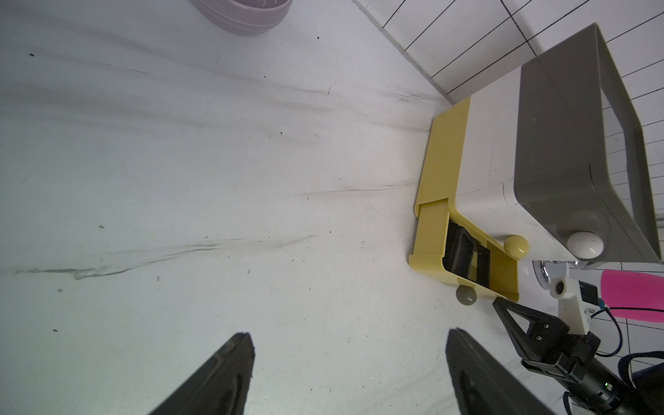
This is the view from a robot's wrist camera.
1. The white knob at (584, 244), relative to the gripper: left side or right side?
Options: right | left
right
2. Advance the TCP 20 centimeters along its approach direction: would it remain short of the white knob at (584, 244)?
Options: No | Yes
No
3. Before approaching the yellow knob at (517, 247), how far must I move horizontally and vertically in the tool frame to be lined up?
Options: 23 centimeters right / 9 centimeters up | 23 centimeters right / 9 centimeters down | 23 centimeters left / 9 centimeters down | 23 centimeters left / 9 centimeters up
23 centimeters right / 9 centimeters down
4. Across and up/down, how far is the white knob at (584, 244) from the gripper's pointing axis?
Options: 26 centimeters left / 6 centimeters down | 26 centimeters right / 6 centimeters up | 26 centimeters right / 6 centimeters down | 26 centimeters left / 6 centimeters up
26 centimeters right / 6 centimeters down
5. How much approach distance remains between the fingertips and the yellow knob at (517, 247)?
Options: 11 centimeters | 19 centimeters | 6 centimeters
19 centimeters
